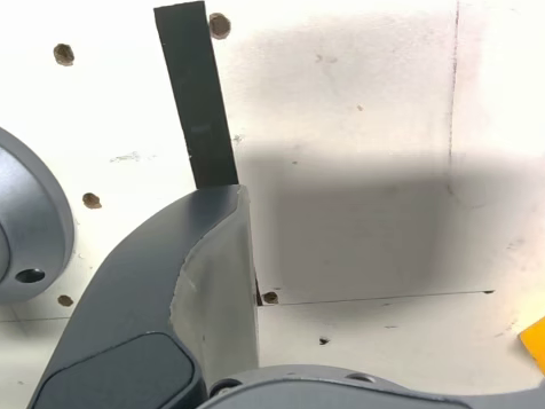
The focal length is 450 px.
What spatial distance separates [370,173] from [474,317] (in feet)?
0.347

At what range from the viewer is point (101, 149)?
0.196m

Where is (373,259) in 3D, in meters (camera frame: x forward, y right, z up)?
(0.224, 0.050, -0.027)

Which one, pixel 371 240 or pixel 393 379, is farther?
pixel 393 379

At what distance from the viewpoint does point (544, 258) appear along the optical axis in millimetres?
222

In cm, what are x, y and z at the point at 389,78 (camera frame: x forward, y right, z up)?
(18.2, 4.6, 4.9)

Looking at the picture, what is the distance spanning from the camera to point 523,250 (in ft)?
0.722

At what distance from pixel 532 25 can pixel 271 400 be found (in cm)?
17.4

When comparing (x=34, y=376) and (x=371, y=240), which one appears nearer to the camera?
(x=371, y=240)

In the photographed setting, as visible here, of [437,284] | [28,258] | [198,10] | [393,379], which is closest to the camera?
[198,10]

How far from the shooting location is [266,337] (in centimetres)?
25.0

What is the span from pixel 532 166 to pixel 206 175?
141 millimetres

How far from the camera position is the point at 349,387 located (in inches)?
2.36

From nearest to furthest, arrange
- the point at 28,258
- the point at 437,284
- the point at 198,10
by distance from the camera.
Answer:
1. the point at 198,10
2. the point at 28,258
3. the point at 437,284

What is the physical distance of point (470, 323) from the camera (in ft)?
0.798

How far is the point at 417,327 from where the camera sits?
0.245 metres

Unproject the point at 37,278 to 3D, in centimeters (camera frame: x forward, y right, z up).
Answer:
(21.5, -11.8, -3.7)

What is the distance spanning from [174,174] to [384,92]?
96mm

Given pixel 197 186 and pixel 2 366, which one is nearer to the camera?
pixel 197 186

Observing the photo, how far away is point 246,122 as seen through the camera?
190 millimetres

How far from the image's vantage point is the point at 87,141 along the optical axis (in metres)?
0.195

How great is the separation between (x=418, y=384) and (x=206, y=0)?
0.236m

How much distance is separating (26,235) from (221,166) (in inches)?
3.76
